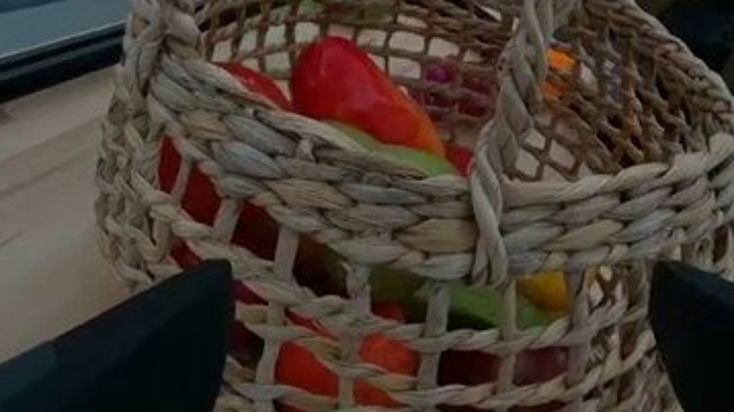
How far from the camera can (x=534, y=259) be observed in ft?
0.619

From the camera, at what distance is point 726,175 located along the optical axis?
0.229m

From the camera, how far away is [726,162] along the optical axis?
229mm

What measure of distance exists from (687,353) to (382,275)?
0.386 ft

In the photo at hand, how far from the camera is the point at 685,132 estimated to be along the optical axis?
0.314m

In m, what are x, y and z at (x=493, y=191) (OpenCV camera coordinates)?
(0.034, -0.004, 0.179)

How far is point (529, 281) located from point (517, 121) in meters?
0.067

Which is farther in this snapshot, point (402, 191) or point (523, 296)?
point (523, 296)

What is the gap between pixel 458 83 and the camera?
1.521 ft

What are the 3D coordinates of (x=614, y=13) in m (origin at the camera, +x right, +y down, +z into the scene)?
(0.132, -0.103, 0.344)

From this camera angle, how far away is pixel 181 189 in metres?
0.214

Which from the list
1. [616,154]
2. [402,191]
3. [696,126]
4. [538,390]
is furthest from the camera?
[616,154]

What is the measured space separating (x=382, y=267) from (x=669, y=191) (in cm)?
9.7

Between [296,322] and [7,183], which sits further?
[7,183]

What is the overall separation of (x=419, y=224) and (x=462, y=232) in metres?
0.012

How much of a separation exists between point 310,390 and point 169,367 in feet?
0.480

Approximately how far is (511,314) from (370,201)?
0.055 meters

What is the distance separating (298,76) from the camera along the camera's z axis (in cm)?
36.4

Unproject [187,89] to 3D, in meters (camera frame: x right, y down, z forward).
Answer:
(-0.054, -0.035, 0.201)

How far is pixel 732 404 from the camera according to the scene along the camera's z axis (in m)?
0.085

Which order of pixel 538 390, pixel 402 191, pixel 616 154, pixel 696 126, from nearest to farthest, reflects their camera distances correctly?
1. pixel 402 191
2. pixel 538 390
3. pixel 696 126
4. pixel 616 154

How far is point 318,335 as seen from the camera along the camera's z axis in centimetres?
20.9
